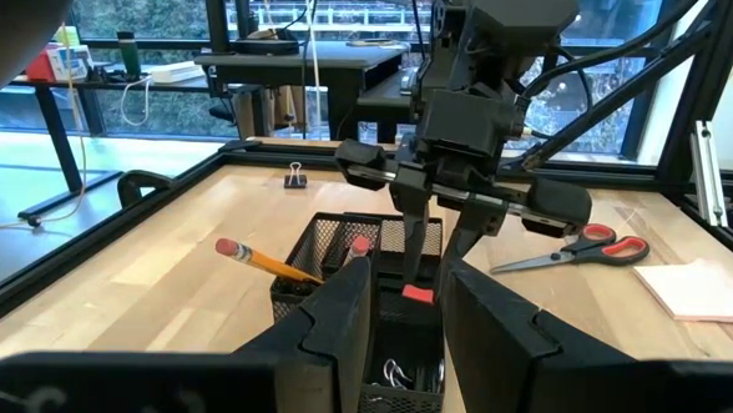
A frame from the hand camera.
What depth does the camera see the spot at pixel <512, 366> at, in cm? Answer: 6.4 cm.
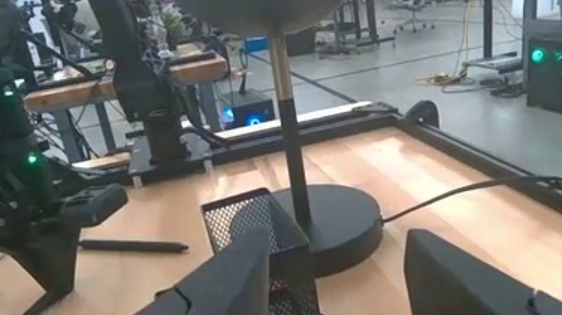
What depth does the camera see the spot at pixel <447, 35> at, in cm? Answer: 485.8 cm.
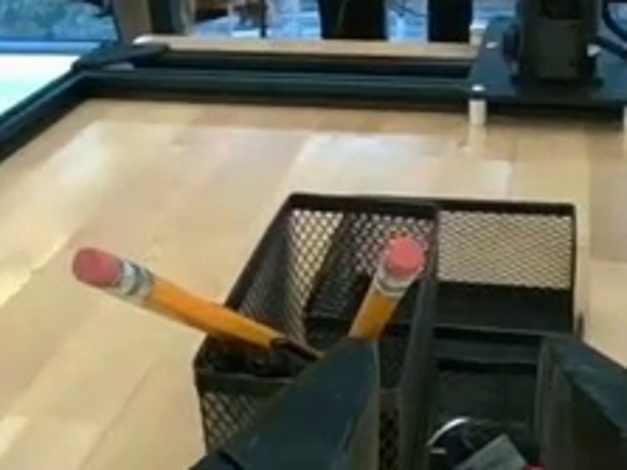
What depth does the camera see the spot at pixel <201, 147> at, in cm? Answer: 62.4 cm.
